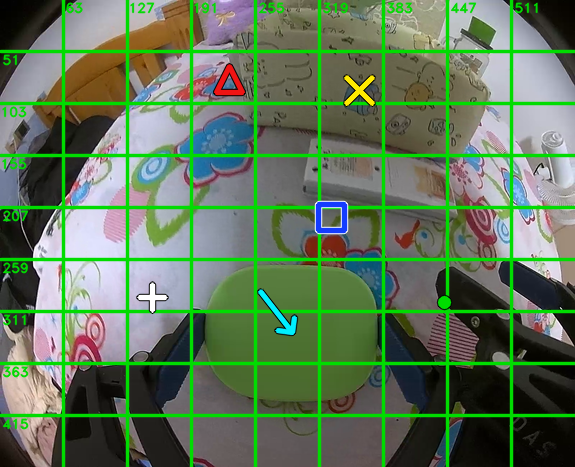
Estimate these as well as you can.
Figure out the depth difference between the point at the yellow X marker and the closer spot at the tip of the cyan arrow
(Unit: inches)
Around 0.8 inches deeper.

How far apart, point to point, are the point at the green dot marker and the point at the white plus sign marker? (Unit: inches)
It comes to 7.2 inches.

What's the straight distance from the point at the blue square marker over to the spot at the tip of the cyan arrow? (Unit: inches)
They're about 3.3 inches apart.

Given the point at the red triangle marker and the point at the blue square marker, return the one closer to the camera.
The point at the blue square marker is nearer.

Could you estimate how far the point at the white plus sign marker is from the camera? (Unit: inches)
I'd estimate 5.3 inches.

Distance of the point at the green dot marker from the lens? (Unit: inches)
3.6 inches.

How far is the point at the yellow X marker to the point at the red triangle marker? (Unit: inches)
It's about 7.8 inches.

